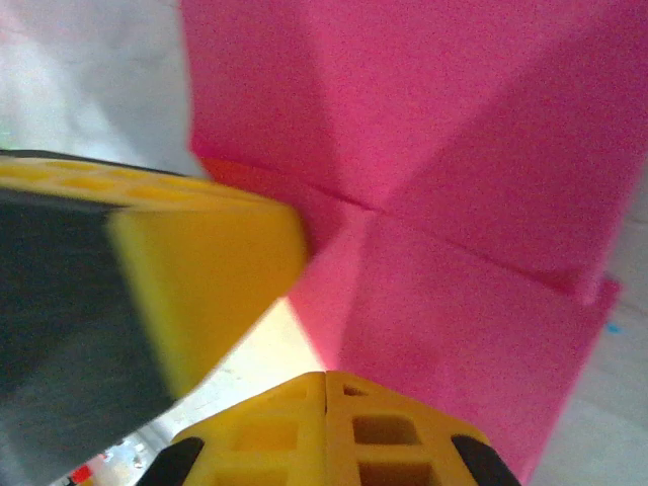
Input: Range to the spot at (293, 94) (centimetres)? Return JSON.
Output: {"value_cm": 7.9}
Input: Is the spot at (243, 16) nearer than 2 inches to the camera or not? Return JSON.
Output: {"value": false}
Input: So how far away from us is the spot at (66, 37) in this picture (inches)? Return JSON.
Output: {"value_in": 5.4}
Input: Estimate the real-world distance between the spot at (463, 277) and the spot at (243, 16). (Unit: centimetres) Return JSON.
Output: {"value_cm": 6.7}
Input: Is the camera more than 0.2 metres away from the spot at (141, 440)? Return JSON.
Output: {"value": true}
